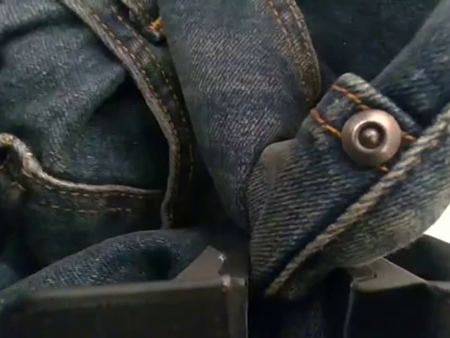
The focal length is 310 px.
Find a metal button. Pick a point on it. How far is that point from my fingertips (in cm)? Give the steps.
Where the fingertips would meet: at (284, 222), depth: about 10.9 cm
Metal button: at (370, 134), depth: about 6.6 cm
Forward = object depth - fingertip depth = 6.6 - 10.9 = -4.3 cm
Right of the fingertips: about 1.5 cm
Down from the fingertips: about -2.6 cm
Straight-line distance = sqrt(forward^2 + right^2 + down^2) = sqrt((-4.3)^2 + 1.5^2 + (-2.6)^2) = 5.2 cm
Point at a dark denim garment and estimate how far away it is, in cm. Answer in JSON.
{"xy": [137, 101], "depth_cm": 14.0}
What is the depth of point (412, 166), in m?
0.064
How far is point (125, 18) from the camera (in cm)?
13.0
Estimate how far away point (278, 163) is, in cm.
7.9
